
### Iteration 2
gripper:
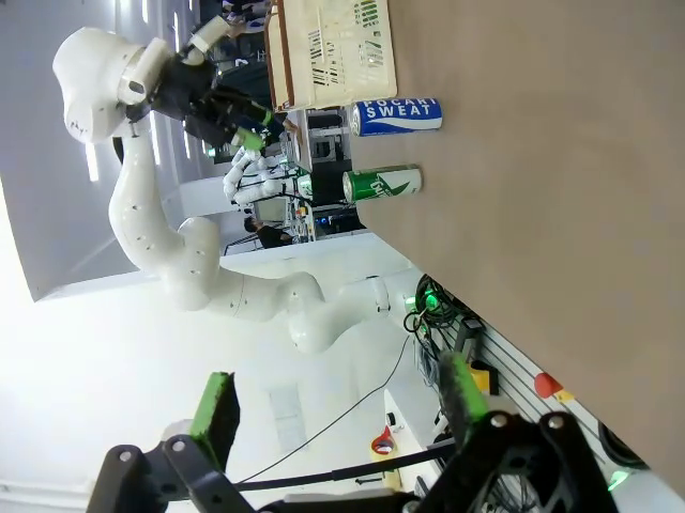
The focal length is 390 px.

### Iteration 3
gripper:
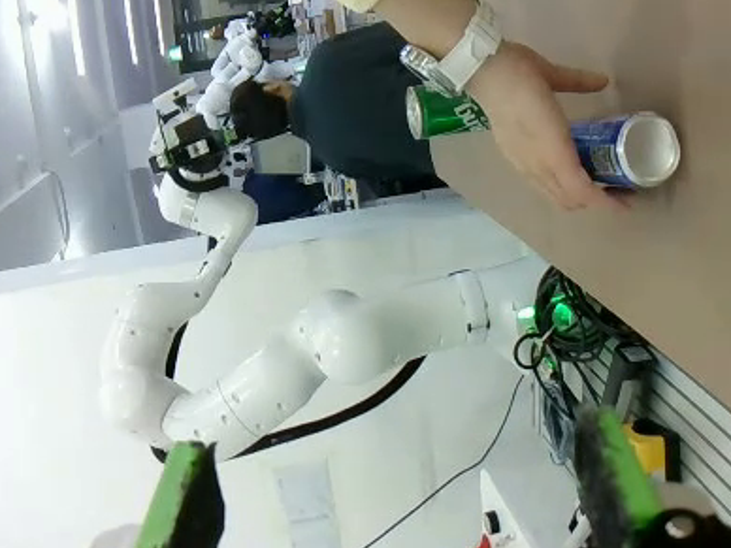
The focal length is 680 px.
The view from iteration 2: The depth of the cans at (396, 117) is 53 centimetres.

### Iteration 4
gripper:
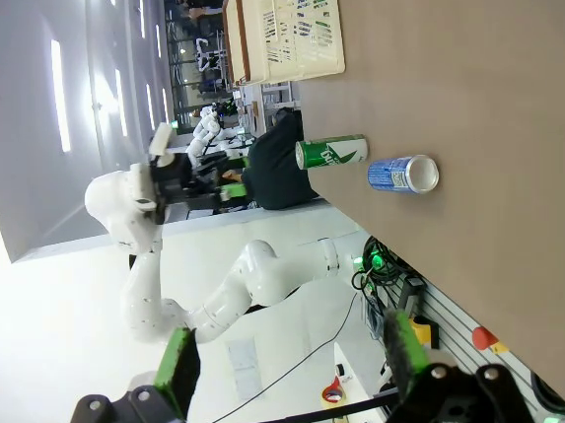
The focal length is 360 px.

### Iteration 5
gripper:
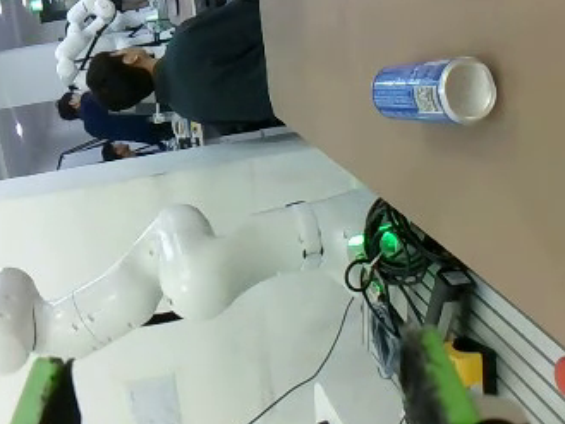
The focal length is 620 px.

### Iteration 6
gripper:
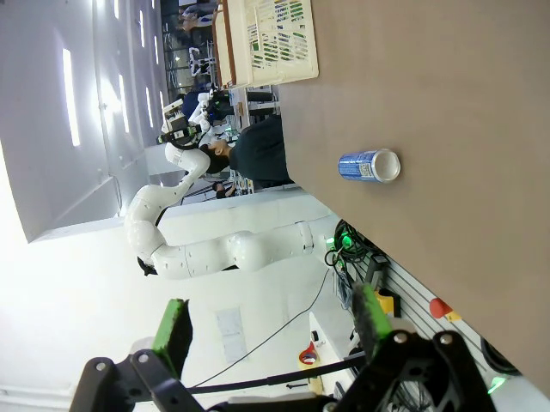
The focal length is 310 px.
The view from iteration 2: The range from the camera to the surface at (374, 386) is 234 centimetres.
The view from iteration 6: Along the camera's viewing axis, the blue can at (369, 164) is 45 centimetres out.
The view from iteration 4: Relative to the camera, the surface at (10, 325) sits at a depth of 180 centimetres.
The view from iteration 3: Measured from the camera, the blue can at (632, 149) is 44 centimetres away.
